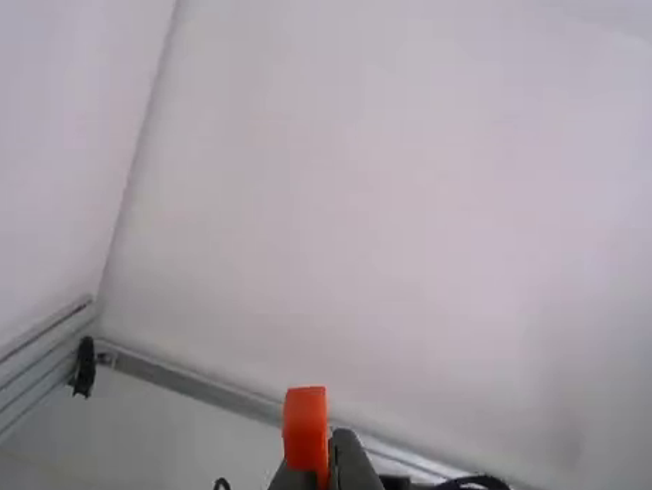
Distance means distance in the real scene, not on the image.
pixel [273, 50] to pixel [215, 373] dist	576 mm
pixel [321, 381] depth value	1013 mm
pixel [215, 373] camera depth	1015 mm
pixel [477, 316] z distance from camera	974 mm
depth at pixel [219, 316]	995 mm
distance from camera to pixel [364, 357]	1000 mm
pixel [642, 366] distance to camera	972 mm
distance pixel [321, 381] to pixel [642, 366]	574 mm
